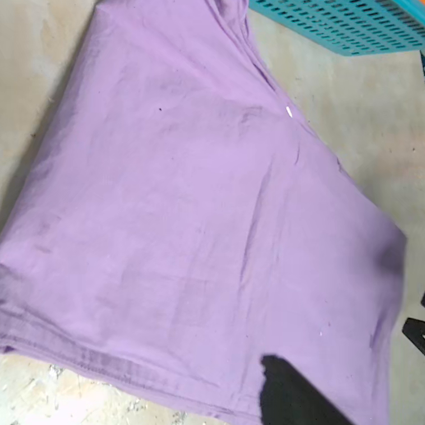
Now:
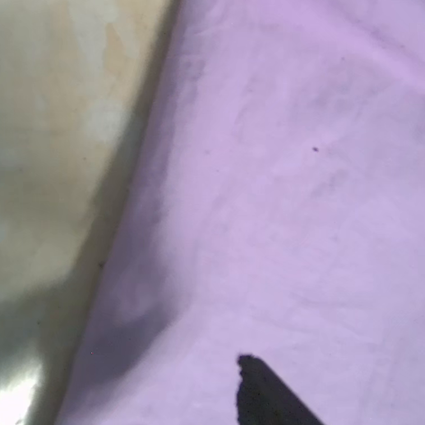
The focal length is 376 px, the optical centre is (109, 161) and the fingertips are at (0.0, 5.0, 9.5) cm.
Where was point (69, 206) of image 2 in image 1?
[18, 99]
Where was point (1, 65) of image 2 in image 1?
out of view
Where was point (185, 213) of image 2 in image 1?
[88, 116]
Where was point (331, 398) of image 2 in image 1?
[171, 250]
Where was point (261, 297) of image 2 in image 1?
[129, 179]
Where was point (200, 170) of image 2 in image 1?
[95, 99]
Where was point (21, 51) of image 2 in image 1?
[0, 21]
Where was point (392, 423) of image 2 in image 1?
[211, 278]
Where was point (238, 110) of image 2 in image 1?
[117, 79]
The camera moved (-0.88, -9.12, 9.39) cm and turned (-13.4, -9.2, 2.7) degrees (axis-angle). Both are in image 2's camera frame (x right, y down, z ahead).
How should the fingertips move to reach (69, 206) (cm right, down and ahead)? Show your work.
Match in image 1: (18, 99)
Lens distortion: small
With the camera's turn undone = (18, 99) rotated by (13.4, 9.2, -2.7) degrees = (71, 9)
Disparity in y = 9 - 206 = -197 px
Pixels from centre = 9 - 161 = -152 px
Depth = (focal length × move down - pixels from centre × move ahead) / disparity = (376 × (-9.12) - (-152) × 9.39) / (-197) = (-3429.12 - (-1427.28)) / (-197) = -2001.84 / (-197) = 10.2 cm
Right of the camera = (x - centre x) × depth / focal length = (69 - 109) × 10.2 / 376 = -1.1 cm
Down from the camera = (y - centre y) × depth / focal length = (206 - 161) × 10.2 / 376 = 1.2 cm
Offset = (right, down, depth) - fingertips = (-1.1, 1.2, 10.2) - (0.0, 5.0, 9.5) = (-1.1, -3.8, 0.7) cm
Would closing now pinch that exact spot? no
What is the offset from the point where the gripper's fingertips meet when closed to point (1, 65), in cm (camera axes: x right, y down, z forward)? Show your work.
Match in image 1: out of view, so can't triangulate
Depth ≈ 9.9 cm
Right of the camera = (x - centre x) × depth / focal length = (1 - 109) × 9.9 / 376 = -2.8 cm
Down from the camera = (y - centre y) × depth / focal length = (65 - 161) × 9.9 / 376 = -2.5 cm
Offset = (right, down, depth) - fingertips = (-2.8, -2.5, 9.9) - (0.0, 5.0, 9.5) = (-2.8, -7.5, 0.4) cm
Would closing now pinch that exact spot? no
